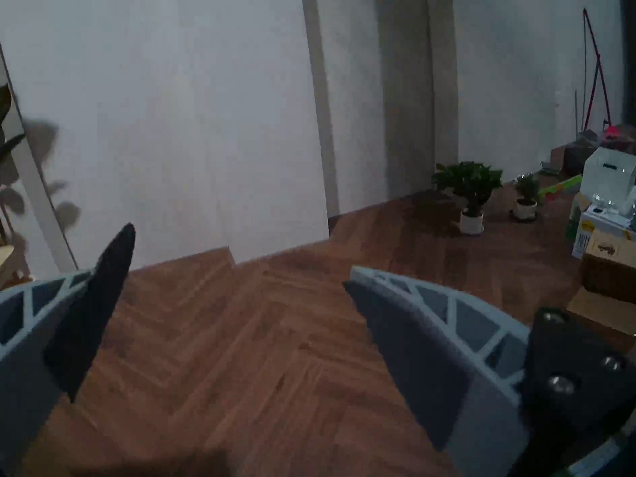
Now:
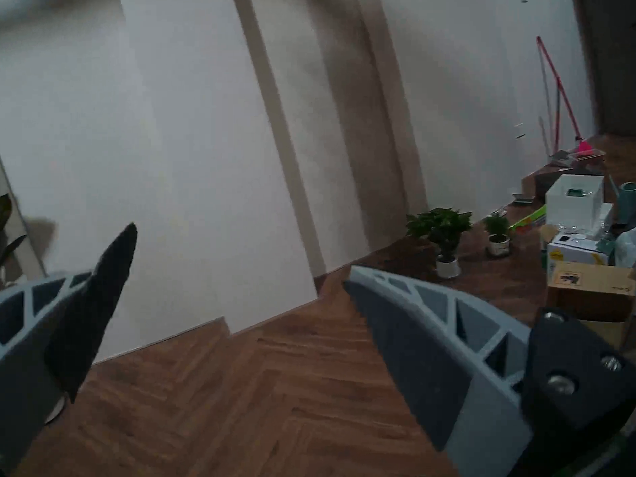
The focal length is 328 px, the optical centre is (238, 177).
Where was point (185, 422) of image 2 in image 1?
[183, 347]
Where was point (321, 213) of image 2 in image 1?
[344, 150]
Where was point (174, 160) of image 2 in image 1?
[196, 67]
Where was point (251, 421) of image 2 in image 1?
[255, 354]
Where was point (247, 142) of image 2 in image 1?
[279, 57]
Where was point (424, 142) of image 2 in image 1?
[466, 89]
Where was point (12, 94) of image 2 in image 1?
out of view
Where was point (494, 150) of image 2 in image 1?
[531, 112]
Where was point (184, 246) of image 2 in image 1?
[196, 167]
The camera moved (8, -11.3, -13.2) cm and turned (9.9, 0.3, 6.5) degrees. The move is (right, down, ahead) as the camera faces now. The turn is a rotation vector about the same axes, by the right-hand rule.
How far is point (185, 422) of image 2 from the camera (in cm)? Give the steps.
In image 1: (183, 347)
Lens distortion: too large to triangulate
Depth ≈ 114.7 cm
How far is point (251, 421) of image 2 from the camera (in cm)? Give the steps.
In image 1: (255, 354)
Lens distortion: too large to triangulate
Depth ≈ 107.8 cm
